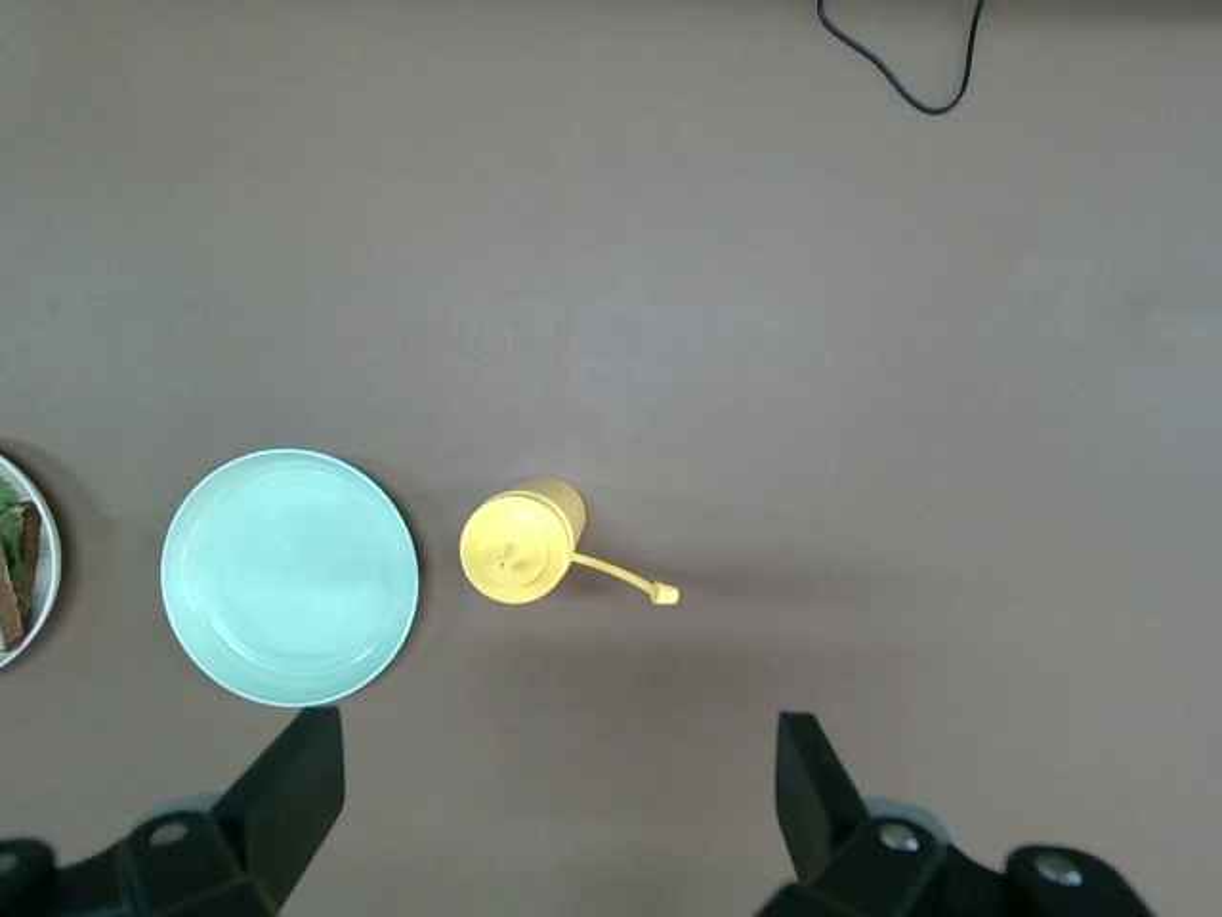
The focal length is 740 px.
Operator: From this photo, how wide is the mint green plate? Tell me briefly.
Robot: It measures about 0.196 meters.
